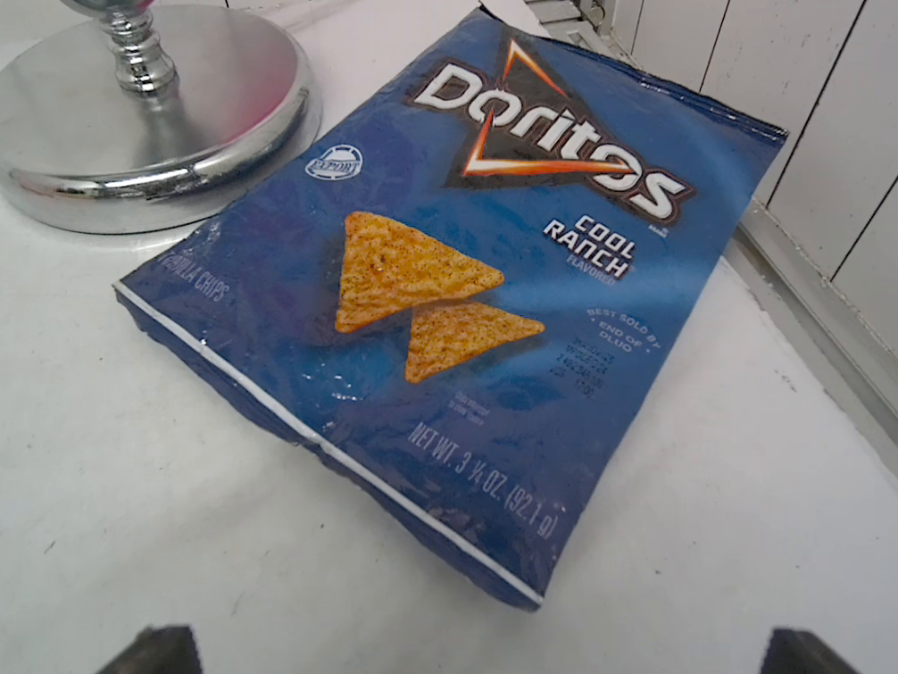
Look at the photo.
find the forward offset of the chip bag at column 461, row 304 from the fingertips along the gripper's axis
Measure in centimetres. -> 12.8 centimetres
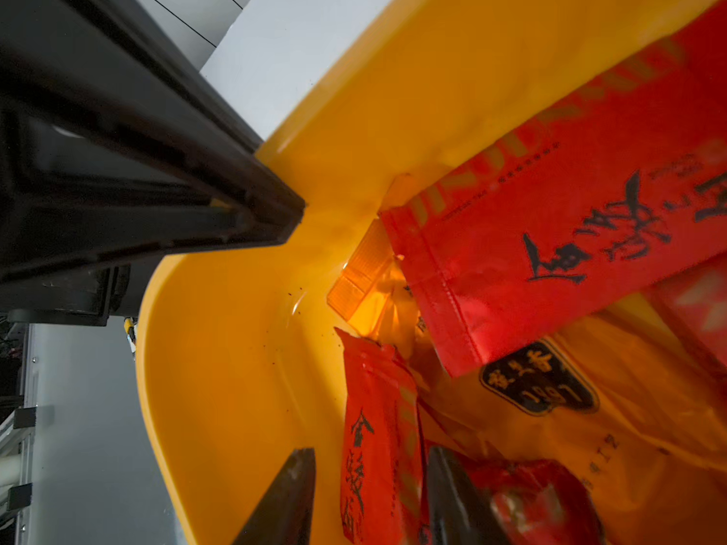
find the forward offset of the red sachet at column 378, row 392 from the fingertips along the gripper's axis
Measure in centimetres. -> 2.6 centimetres
